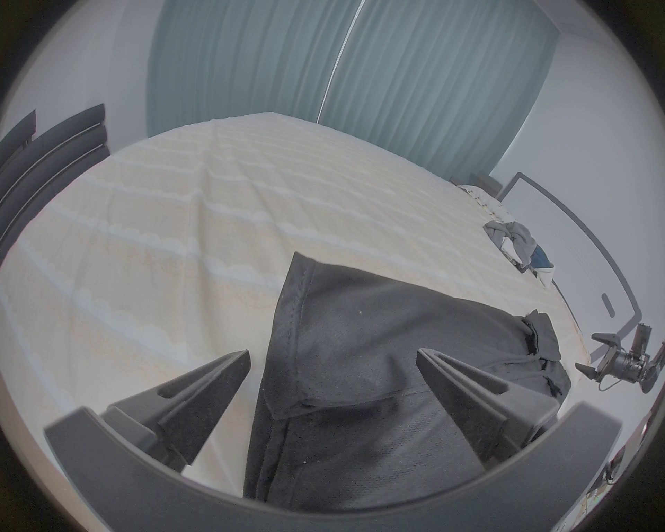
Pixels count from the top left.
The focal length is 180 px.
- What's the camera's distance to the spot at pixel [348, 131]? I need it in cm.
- 119.6 cm
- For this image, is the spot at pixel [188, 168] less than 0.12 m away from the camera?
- no
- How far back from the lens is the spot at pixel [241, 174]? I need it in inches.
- 9.4 in
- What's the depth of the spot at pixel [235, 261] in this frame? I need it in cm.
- 14.2 cm
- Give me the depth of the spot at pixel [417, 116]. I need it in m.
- 1.058 m
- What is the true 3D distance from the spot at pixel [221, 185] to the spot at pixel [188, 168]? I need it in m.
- 0.089 m
